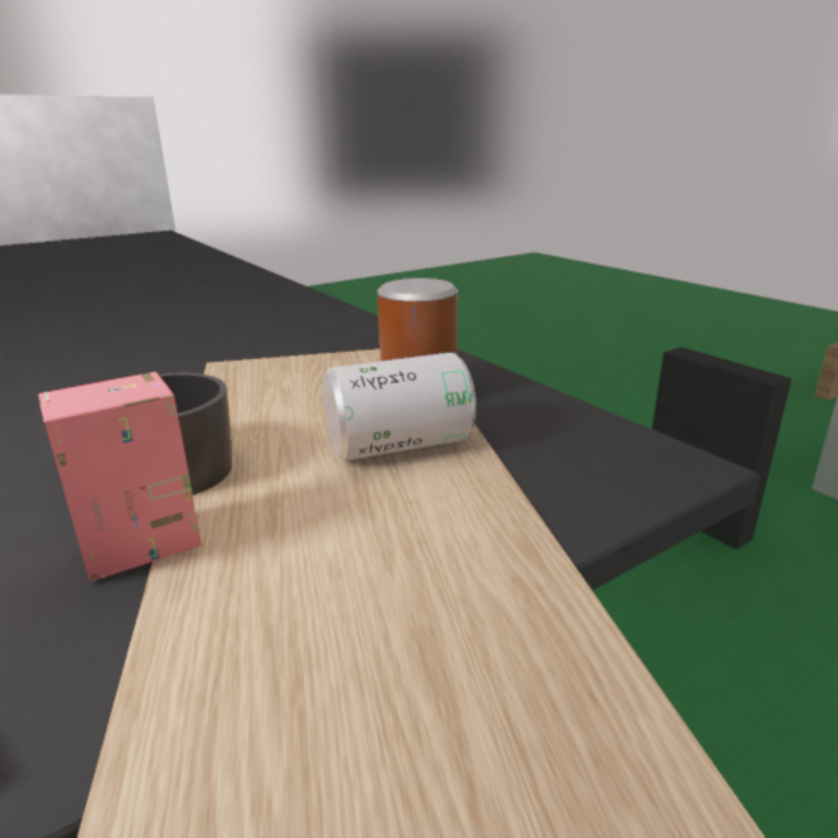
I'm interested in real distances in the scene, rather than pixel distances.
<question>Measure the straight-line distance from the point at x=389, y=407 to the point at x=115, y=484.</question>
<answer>around 0.20 m</answer>
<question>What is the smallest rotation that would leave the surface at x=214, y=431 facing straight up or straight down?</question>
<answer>around 87°</answer>
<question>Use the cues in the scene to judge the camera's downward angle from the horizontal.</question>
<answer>around 24°</answer>
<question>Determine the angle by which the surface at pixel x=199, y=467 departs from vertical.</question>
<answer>around 5°</answer>
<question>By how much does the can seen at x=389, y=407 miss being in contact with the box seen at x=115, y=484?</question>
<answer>around 0.12 m</answer>
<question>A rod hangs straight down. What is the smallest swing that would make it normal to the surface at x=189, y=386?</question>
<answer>around 88°</answer>
